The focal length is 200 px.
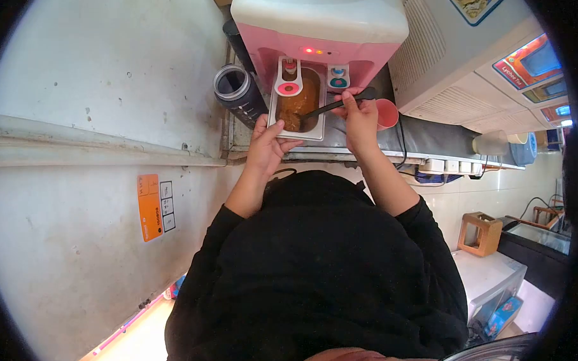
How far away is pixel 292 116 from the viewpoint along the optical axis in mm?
394

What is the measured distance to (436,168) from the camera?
528mm

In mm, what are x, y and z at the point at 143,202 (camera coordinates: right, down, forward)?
(-245, 39, 266)

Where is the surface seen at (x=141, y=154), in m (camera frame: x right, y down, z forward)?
(-0.202, -0.035, 0.214)

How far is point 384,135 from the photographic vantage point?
1.736 ft

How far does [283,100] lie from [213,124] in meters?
0.24

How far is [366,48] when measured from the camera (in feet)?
0.77

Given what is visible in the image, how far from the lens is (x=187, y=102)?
38.7cm

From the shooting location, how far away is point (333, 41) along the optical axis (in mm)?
218

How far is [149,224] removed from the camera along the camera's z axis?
10.82 inches

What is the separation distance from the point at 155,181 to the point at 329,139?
44.6cm

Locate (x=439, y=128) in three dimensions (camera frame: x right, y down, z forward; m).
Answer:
(0.493, -0.166, 0.482)

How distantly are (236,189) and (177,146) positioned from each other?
16.1 cm

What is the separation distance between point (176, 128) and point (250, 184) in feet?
0.66

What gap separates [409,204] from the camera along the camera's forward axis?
31.3cm

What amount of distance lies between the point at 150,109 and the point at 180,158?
110 mm

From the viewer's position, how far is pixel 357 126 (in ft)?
0.98

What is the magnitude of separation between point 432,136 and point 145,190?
76.4cm
